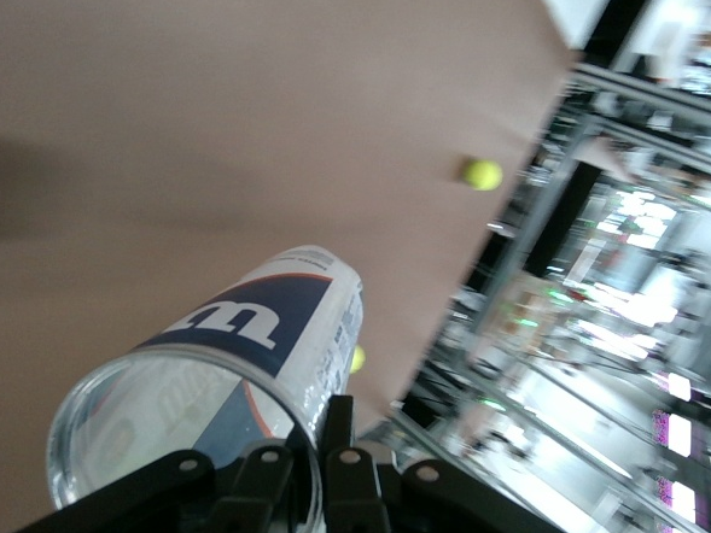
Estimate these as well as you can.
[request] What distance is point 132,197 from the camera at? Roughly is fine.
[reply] Maybe 0.44 metres.
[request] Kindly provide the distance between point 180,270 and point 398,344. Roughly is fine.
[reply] Estimated: 0.84 metres.
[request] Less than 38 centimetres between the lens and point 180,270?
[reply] No.
